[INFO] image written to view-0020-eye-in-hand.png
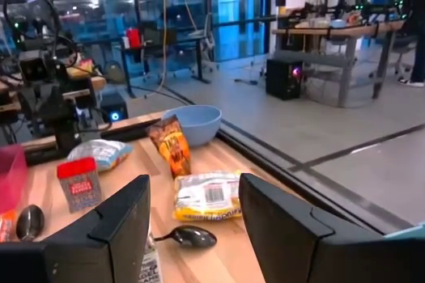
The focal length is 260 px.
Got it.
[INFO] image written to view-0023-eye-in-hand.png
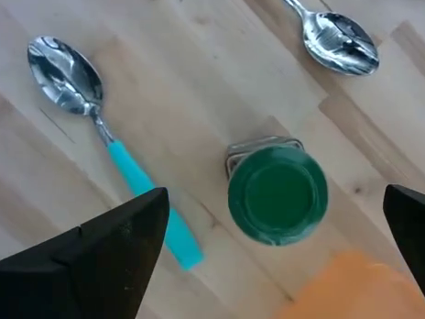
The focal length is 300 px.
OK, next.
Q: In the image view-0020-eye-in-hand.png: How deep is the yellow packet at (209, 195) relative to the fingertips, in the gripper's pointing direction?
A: 275 mm
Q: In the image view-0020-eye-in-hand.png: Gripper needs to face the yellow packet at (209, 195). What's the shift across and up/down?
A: right 45 mm and down 174 mm
